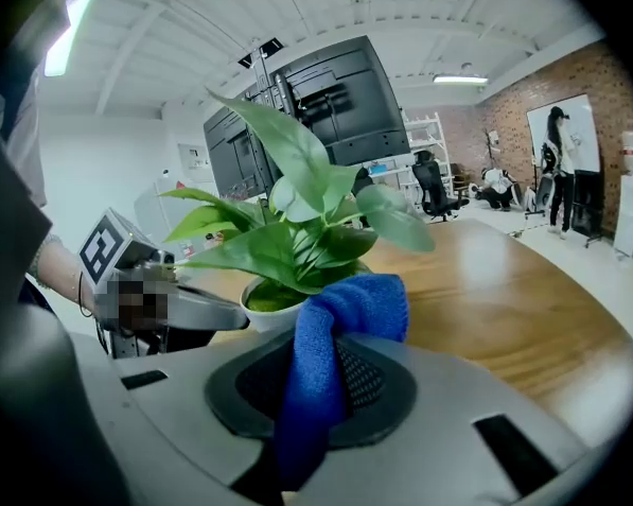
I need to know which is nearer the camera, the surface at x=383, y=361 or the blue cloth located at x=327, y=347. The surface at x=383, y=361
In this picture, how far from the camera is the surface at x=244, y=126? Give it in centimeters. 64.9 centimeters
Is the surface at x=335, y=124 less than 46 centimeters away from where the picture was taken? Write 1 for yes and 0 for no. 0
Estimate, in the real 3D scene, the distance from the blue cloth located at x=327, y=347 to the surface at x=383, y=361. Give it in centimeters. 3.3 centimeters
